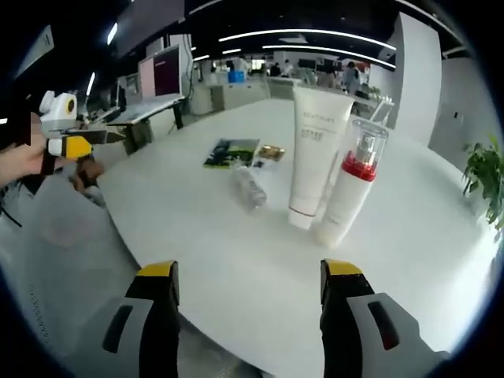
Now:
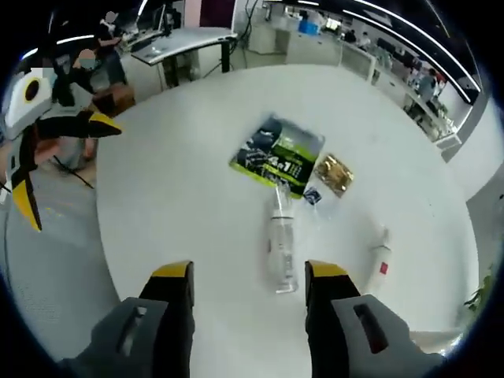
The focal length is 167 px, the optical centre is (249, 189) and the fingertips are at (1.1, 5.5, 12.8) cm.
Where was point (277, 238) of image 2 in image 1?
[242, 176]
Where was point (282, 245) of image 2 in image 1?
[246, 178]
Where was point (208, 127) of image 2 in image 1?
[183, 155]
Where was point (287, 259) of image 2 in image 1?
[251, 182]
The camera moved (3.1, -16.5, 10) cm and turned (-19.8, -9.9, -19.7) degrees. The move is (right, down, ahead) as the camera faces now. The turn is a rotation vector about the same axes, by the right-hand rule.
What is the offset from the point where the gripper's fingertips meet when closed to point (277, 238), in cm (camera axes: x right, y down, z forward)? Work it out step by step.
Same point in image 1: (242, 176)
Lens distortion: small
Corrected for the turn = (242, 176) rotated by (19.8, 9.9, 19.7) degrees = (287, 118)
Disparity in y = 118 - 238 = -120 px
Pixels from centre = 118 - 189 = -71 px
Depth = (focal length × move down - pixels from centre × move ahead) / disparity = (167 × (-16.5) - (-71) × 10) / (-120) = (-2755.5 - (-710)) / (-120) = -2045.5 / (-120) = 17.0 cm
Right of the camera ≈ 3.0 cm
Down from the camera ≈ 5.2 cm
Offset = (right, down, depth) - fingertips = (3.0, 5.2, 17.0) - (1.1, 5.5, 12.8) = (1.9, -0.3, 4.2) cm
Between the fingers? no
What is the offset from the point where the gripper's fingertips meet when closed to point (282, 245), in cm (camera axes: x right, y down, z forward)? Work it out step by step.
Same point in image 1: (246, 178)
Lens distortion: small
Corrected for the turn = (246, 178) rotated by (19.8, 9.9, 19.7) degrees = (291, 121)
Disparity in y = 121 - 245 = -124 px
Pixels from centre = 121 - 189 = -68 px
Depth = (focal length × move down - pixels from centre × move ahead) / disparity = (167 × (-16.5) - (-68) × 10) / (-124) = (-2755.5 - (-680)) / (-124) = -2075.5 / (-124) = 16.7 cm
Right of the camera ≈ 3.5 cm
Down from the camera ≈ 5.9 cm
Offset = (right, down, depth) - fingertips = (3.5, 5.9, 16.7) - (1.1, 5.5, 12.8) = (2.4, 0.4, 3.9) cm
Between the fingers? no
